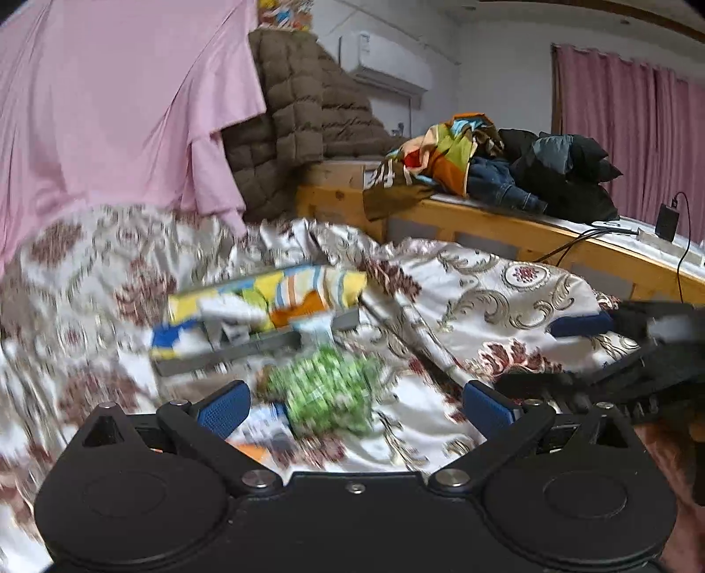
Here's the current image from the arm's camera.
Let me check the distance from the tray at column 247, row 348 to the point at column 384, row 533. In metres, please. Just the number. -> 0.475
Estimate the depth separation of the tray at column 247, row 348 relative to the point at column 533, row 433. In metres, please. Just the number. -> 0.414
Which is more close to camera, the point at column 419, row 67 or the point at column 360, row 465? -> point at column 360, row 465
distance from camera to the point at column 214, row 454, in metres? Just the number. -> 0.067
